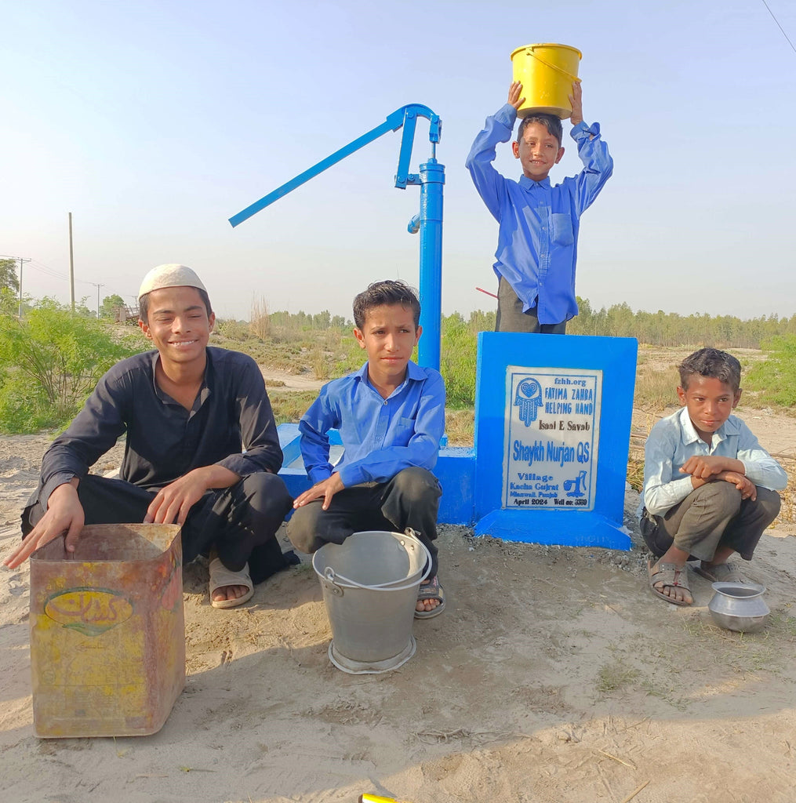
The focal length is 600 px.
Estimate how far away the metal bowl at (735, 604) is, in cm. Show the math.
Edges: (708, 607), (768, 607)
Physical size ≈ 24.0 cm
Size in the image = 768 - 708 = 60 px
Distance from the camera = focal length * physical size / size in the image = 600 * 24.0 / 60 = 240.0 cm
